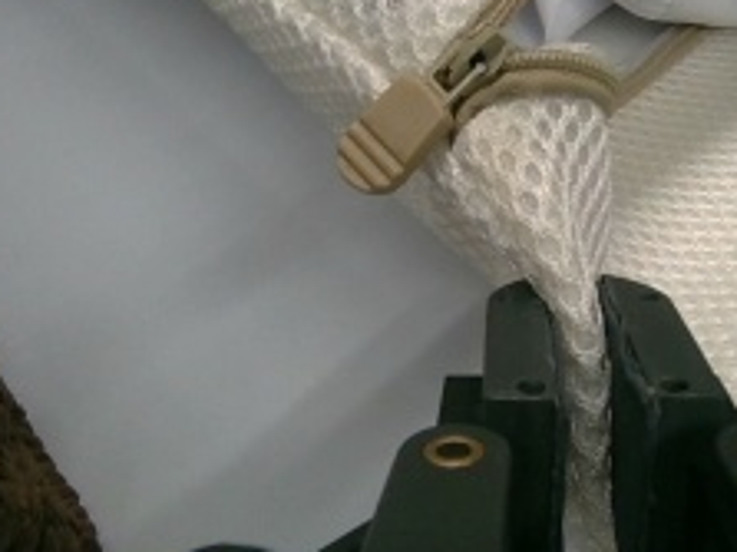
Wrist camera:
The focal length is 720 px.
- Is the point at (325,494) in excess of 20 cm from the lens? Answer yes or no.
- no
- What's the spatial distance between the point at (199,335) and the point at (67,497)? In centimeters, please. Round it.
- approx. 4 cm
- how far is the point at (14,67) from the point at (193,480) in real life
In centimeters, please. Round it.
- approx. 11 cm
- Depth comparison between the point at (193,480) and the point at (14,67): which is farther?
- the point at (14,67)
